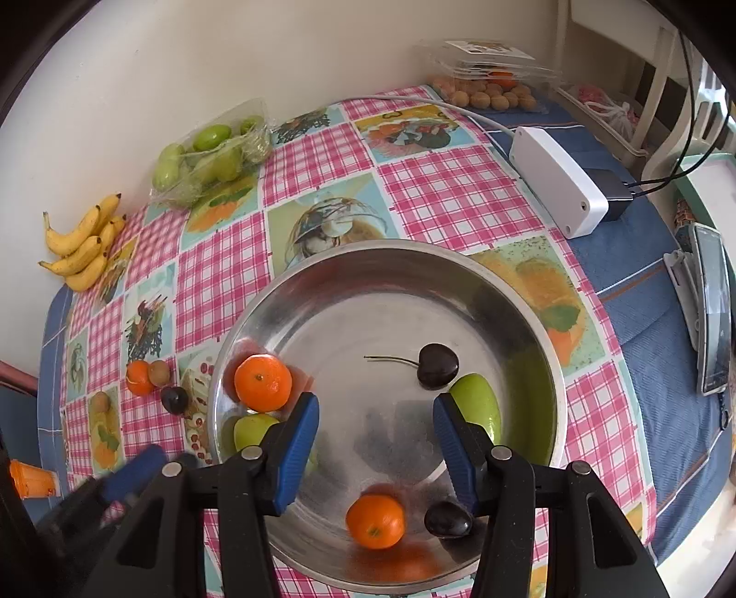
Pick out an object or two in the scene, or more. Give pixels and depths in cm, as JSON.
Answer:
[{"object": "steel bowl", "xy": [547, 368], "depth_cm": 14.4}]

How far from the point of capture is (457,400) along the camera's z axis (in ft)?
0.504

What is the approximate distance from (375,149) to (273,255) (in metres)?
0.161

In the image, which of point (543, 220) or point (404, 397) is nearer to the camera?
point (404, 397)

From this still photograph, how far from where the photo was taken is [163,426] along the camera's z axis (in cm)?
21.1

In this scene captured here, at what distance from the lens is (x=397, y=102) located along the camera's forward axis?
30.7 cm

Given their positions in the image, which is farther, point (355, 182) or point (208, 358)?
point (355, 182)

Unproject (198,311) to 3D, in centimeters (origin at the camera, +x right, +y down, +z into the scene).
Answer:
(-17.4, -1.3, 24.4)

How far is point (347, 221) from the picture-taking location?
0.242 metres

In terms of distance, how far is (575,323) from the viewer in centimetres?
17.7

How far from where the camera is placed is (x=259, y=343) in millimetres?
200

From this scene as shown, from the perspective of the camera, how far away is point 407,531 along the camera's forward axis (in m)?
0.154

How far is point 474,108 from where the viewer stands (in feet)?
0.914

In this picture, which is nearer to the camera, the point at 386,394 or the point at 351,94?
the point at 386,394

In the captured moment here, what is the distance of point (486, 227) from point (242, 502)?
244 mm

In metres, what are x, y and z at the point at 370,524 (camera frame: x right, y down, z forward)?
(-0.002, 0.117, 0.136)

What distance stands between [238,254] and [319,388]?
161 millimetres

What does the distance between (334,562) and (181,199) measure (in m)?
0.412
